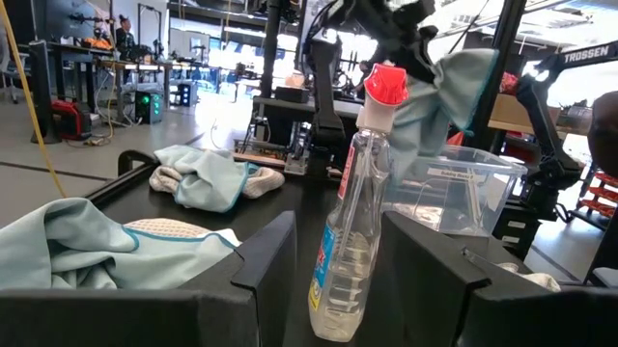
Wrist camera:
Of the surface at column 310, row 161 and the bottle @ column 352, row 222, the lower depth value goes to the bottle @ column 352, row 222.
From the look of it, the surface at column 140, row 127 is 428.5 centimetres from the camera.
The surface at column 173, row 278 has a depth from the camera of 31.4 centimetres.
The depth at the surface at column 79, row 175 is 258.5 centimetres.
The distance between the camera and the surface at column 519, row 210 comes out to 78.3 centimetres.
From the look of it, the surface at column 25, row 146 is 298.2 centimetres from the camera.
